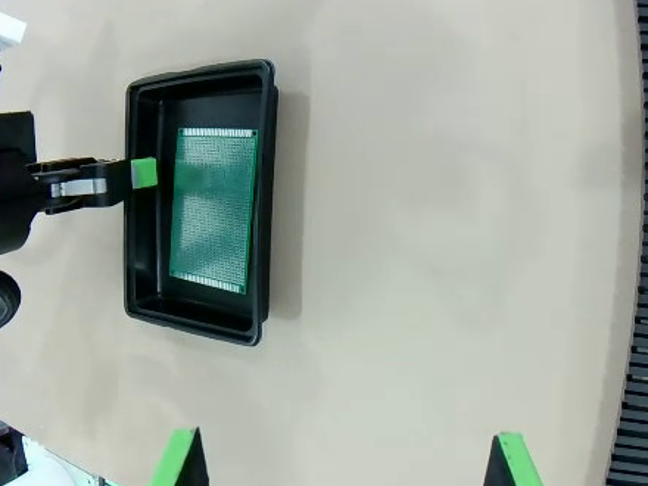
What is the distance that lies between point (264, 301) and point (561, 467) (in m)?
0.224

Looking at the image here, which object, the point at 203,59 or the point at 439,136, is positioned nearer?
the point at 439,136

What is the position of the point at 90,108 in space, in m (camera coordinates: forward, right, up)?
(0.461, -0.222, 0.132)

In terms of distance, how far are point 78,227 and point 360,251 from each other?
30.0 centimetres

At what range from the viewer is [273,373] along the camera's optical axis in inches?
14.92

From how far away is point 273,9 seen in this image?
1.166 ft

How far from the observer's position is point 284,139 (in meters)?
0.358

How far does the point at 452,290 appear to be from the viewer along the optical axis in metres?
0.310

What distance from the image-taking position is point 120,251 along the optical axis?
1.482 feet

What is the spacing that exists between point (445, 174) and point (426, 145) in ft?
0.071

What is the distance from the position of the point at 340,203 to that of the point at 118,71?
25.6cm

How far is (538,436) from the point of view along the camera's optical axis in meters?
0.287

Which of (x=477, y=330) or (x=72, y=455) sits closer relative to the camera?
(x=477, y=330)

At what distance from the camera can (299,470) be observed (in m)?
0.375

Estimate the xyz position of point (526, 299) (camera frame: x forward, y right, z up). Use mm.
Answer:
(288, 117, -31)

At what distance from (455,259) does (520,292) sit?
0.142ft

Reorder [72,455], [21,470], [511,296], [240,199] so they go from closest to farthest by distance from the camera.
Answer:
1. [511,296]
2. [240,199]
3. [72,455]
4. [21,470]

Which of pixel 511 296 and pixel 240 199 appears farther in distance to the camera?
pixel 240 199

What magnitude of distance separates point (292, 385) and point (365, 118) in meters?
0.193

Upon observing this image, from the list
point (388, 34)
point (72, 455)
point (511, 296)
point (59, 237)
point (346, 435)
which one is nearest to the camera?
point (511, 296)

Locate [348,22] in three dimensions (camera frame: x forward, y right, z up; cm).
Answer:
(32.9, 1.5, 14.6)

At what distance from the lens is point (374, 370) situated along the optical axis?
33.8cm

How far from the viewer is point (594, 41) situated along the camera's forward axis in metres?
0.257
